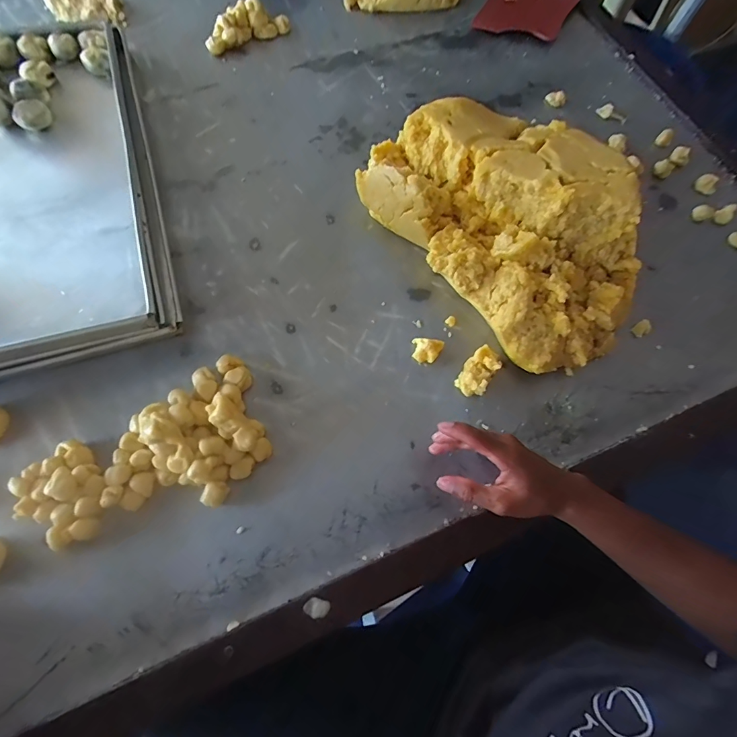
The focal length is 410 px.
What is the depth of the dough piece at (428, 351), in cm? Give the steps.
Endpoints: (412, 344), (444, 344)
Physical size ≈ 3.5 cm
Apparent size = 444 - 412 = 32 px
Depth = focal length × physical size / apparent size = 410 × 3.5 / 32 = 44.8 cm
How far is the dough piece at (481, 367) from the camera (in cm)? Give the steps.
Endpoints: (492, 350), (462, 394)
Physical size ≈ 5.8 cm
Apparent size = √((492 - 462)² + (394 - 350)²) = 53 px
Depth = focal length × physical size / apparent size = 410 × 5.8 / 53 = 44.9 cm
